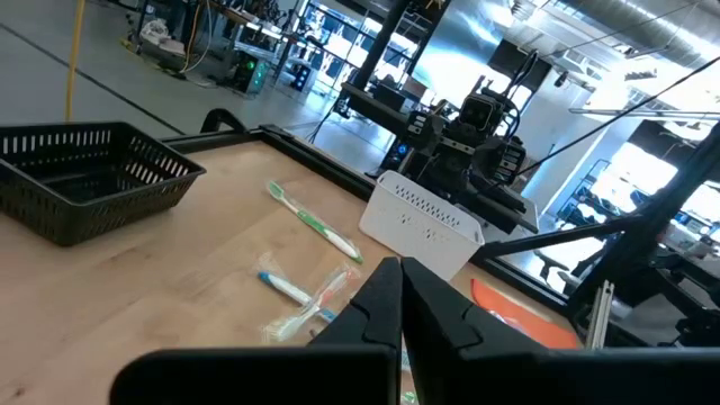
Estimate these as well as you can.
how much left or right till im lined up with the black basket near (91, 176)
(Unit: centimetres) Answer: Left by 28.8 cm
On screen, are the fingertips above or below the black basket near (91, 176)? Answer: Below
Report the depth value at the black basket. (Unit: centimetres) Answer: Roughly 36.8 cm
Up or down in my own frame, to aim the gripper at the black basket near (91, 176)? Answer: Down
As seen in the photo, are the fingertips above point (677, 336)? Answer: Yes
